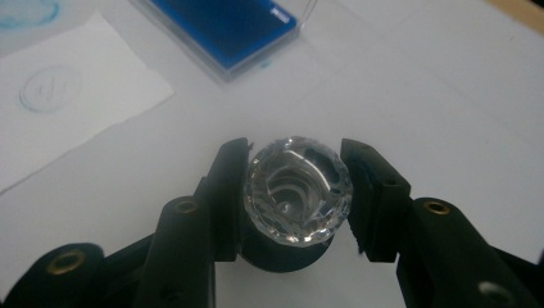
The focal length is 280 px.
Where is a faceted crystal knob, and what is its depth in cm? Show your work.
Location: (297, 200)
Opposite edges: (290, 245), (306, 139)
Apparent size = √((306 - 290)² + (245 - 139)²) = 107 px
True size ≈ 3.4 cm
Distance from the camera = focal length · true size / apparent size = 280 · 3.4 / 107 = 8.9 cm
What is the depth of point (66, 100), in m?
0.20
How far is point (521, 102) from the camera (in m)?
0.26
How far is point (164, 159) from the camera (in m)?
0.19
